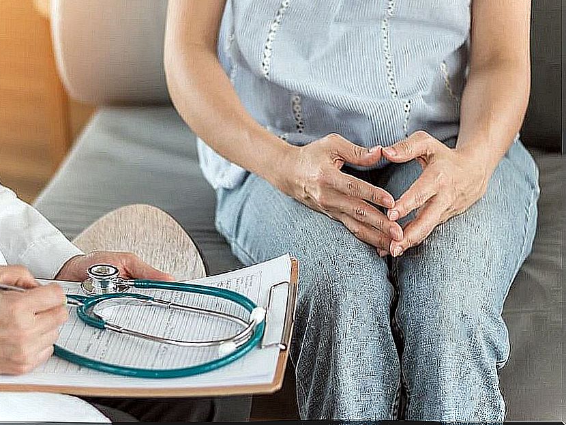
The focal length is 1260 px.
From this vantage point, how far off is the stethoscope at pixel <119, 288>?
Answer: roughly 110.6 centimeters
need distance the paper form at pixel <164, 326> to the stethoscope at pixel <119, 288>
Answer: roughly 6.3 centimeters
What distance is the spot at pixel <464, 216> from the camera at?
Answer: roughly 119.2 centimeters
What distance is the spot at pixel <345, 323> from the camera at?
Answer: roughly 112.9 centimeters
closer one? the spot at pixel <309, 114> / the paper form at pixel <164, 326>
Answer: the paper form at pixel <164, 326>
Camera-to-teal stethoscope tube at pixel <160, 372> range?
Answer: roughly 100.1 centimeters
